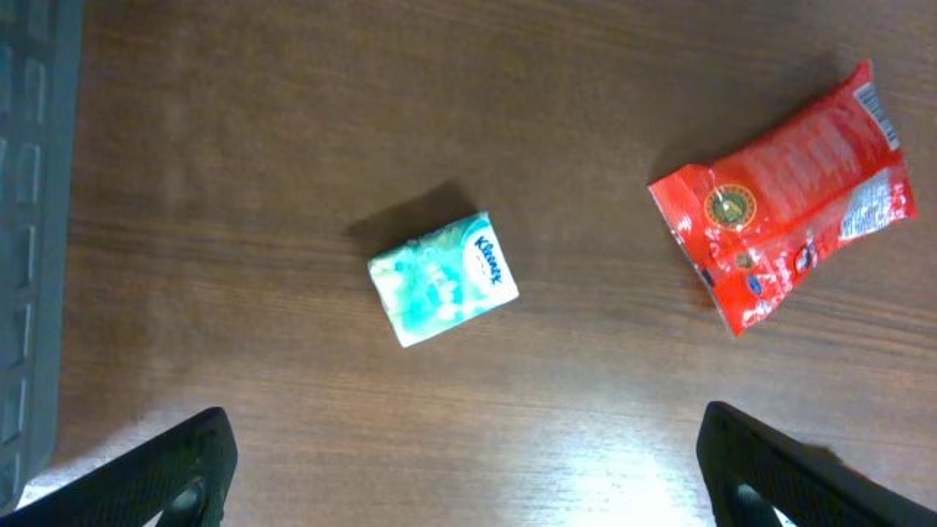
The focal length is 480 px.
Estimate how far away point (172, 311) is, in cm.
27.4
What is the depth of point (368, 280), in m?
0.289
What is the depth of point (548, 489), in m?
0.318
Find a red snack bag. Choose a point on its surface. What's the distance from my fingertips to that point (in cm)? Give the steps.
Where the fingertips would meet: pixel (465, 432), depth ≈ 9.5 cm
Red snack bag: pixel (763, 211), depth ≈ 29.0 cm
Forward = object depth - fingertip depth = 29.0 - 9.5 = 19.5 cm
Right of the fingertips ≈ 18.1 cm
Down from the fingertips ≈ -6.6 cm
Straight-line distance = √(forward² + right² + down²) = √(19.5² + 18.1² + (-6.6)²) = 27.4 cm
